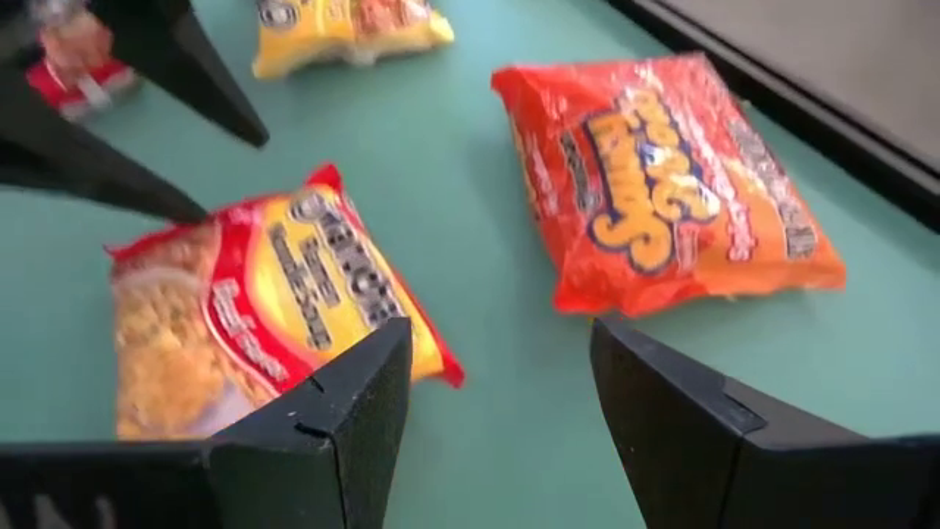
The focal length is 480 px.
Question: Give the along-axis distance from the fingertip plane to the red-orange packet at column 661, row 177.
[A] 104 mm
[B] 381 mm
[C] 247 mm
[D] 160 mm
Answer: A

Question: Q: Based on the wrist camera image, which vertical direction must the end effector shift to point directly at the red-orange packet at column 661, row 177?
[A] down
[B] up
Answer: B

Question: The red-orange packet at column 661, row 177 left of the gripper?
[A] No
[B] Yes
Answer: A

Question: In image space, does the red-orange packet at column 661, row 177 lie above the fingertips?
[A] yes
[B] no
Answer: A

